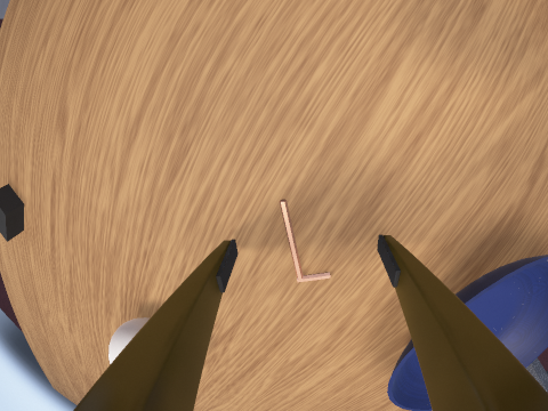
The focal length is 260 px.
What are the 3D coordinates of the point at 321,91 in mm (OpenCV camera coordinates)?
(19, -48, 101)

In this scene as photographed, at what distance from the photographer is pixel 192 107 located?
110 millimetres

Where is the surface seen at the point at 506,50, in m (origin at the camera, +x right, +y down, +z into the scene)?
(0.112, -0.078, 0.076)

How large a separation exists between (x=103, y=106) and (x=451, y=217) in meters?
0.19

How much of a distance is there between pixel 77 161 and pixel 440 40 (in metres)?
0.20

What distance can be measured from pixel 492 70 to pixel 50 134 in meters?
0.26

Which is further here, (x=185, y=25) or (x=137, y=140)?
(x=137, y=140)

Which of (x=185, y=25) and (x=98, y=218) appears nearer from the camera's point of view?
(x=185, y=25)

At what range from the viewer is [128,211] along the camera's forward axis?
0.14 meters

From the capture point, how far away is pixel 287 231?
0.12 metres

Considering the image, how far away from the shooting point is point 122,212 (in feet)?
0.45

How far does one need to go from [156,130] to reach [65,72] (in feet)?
0.27

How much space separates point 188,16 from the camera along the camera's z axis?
0.307 feet

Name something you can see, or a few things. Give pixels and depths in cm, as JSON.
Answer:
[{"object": "block", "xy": [10, 211], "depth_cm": 13.6}, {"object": "bowl", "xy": [507, 313], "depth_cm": 13.1}, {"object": "hex key", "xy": [295, 249], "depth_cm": 12.8}]

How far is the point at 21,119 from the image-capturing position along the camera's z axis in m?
0.12

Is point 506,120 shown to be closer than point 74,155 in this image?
Yes

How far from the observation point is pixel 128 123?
0.12 meters

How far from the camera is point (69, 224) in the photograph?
0.15 metres
